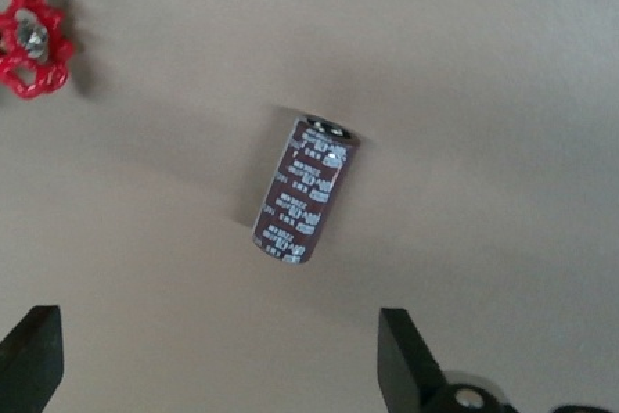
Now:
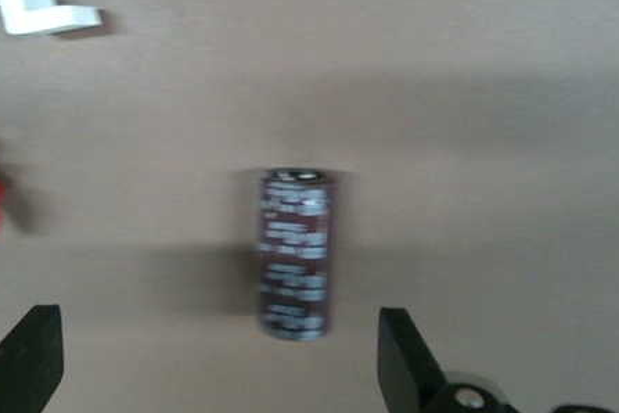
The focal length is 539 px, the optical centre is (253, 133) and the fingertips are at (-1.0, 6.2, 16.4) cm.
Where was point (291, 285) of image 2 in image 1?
[292, 215]
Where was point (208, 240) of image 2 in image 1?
[235, 155]
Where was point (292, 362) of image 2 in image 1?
[267, 274]
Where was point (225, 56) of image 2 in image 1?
[303, 4]
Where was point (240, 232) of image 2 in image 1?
[265, 158]
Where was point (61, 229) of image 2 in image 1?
[112, 102]
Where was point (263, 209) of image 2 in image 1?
[293, 148]
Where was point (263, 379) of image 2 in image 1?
[240, 278]
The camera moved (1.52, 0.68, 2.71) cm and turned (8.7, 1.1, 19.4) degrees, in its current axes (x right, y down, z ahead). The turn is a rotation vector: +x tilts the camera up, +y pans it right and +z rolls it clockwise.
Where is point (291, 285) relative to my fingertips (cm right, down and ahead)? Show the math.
In image 1: (292, 215)
Lens distortion: small
Without the rotation = (292, 215) rotated by (-8.7, -1.1, -19.4) degrees = (323, 283)
Parallax in x = 323 - 291 = 32 px
Pixels from centre = 323 - 253 = 70 px
Depth = (focal length * move right - pixels from centre * move ahead) / parallax = (539 * 1.52 - 70 * 2.71) / 32 = (819.28 - 189.7) / 32 = 629.58 / 32 = 19.7 cm
Right of the camera = (x - centre x) * depth / focal length = (291 - 253) * 19.7 / 539 = 1.4 cm
Down from the camera = (y - centre y) * depth / focal length = (285 - 133) * 19.7 / 539 = 5.6 cm
Offset = (right, down, depth) - fingertips = (1.4, 5.6, 19.7) - (-1.0, 6.2, 16.4) = (2.4, -0.6, 3.3) cm
Would closing now pinch that exact spot? no
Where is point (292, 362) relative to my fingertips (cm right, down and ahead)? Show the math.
In image 1: (267, 274)
Lens distortion: small
Without the rotation = (267, 274) rotated by (-8.7, -1.1, -19.4) degrees = (320, 352)
Parallax in x = 320 - 292 = 28 px
Pixels from centre = 320 - 253 = 67 px
Depth = (focal length * move right - pixels from centre * move ahead) / parallax = (539 * 1.52 - 67 * 2.71) / 28 = (819.28 - 181.57) / 28 = 637.71 / 28 = 22.8 cm
Right of the camera = (x - centre x) * depth / focal length = (292 - 253) * 22.8 / 539 = 1.6 cm
Down from the camera = (y - centre y) * depth / focal length = (362 - 133) * 22.8 / 539 = 9.7 cm
Offset = (right, down, depth) - fingertips = (1.6, 9.7, 22.8) - (-1.0, 6.2, 16.4) = (2.6, 3.5, 6.4) cm
Would closing now pinch that exact spot? no
